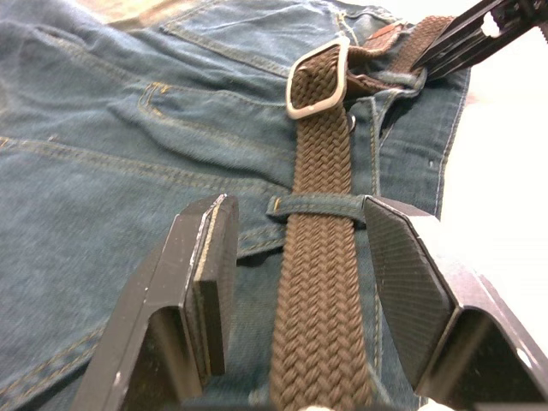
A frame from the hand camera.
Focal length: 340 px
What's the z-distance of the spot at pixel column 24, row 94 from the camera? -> 256 millimeters
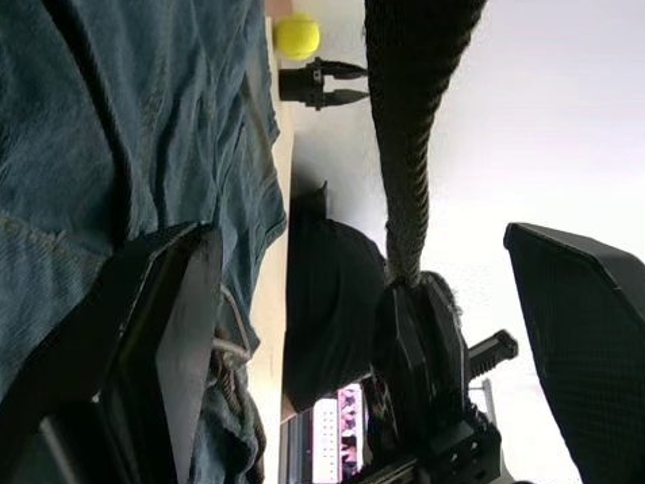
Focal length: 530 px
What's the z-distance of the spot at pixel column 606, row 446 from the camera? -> 72 millimeters
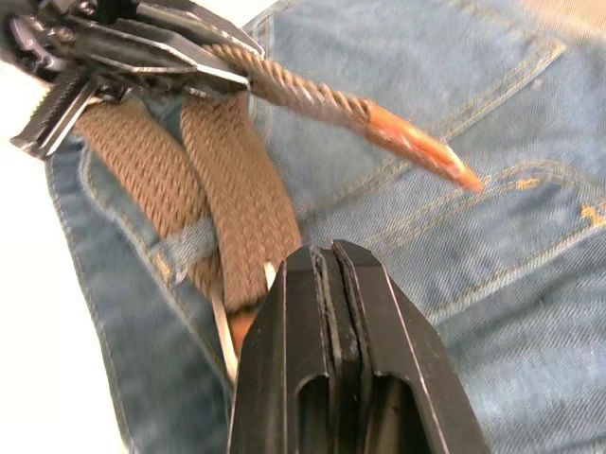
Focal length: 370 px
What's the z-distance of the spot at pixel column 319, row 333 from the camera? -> 61 millimeters
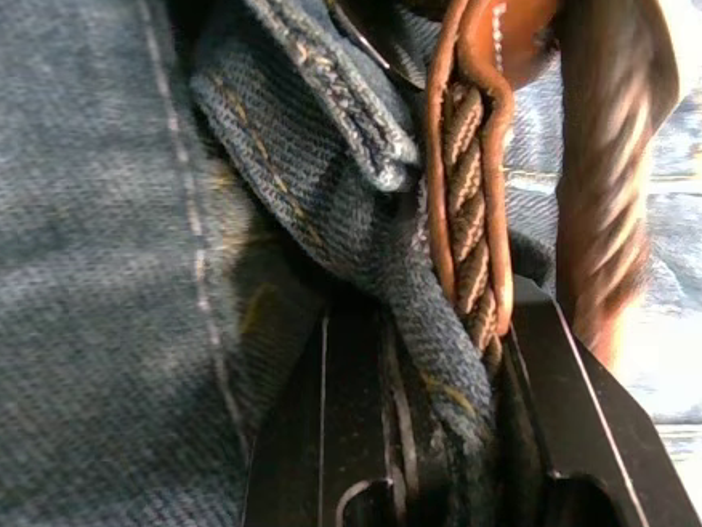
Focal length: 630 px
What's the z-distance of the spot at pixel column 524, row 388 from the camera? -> 62 millimeters
